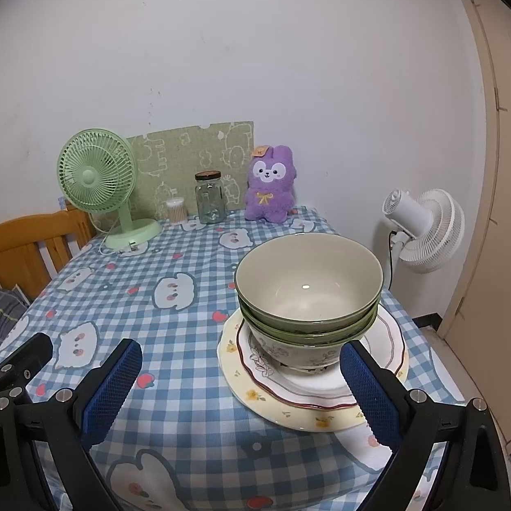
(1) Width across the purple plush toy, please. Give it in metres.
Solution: 0.120m
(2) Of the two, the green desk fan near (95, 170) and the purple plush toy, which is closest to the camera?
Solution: The green desk fan
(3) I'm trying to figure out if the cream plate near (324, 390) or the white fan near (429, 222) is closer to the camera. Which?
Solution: The cream plate
